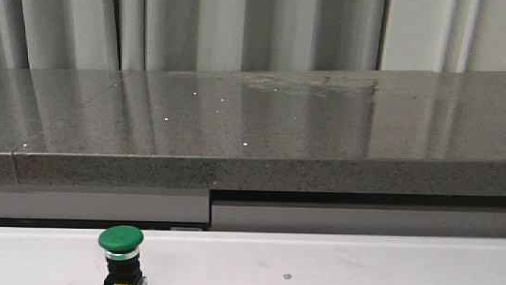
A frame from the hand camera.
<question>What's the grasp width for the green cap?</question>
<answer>roughly 37 millimeters</answer>
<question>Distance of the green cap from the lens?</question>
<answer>roughly 387 millimeters</answer>
